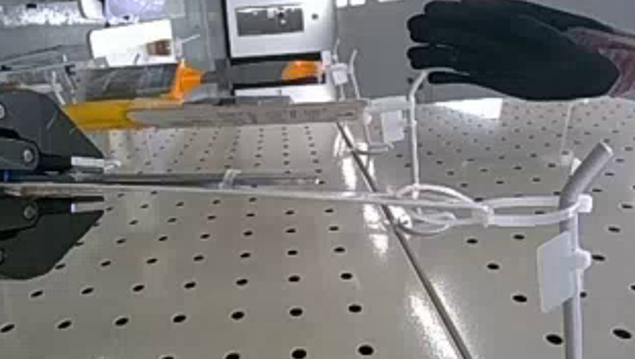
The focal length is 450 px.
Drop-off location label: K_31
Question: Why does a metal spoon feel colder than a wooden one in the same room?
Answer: Metal conducts heat away from your hand faster than wood does.

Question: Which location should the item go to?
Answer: It should go to K_31.

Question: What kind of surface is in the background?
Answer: A pale panel with rows of holes.

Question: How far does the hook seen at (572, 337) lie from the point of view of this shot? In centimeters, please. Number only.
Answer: 13.1

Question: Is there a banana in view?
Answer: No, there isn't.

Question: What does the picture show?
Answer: A gripper reaches toward looped white ties on a metal hook in front of a perforated panel, with tools and a black glove nearby.

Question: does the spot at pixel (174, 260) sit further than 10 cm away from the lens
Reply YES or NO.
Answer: YES

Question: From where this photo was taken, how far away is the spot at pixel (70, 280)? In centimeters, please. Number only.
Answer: 24.9

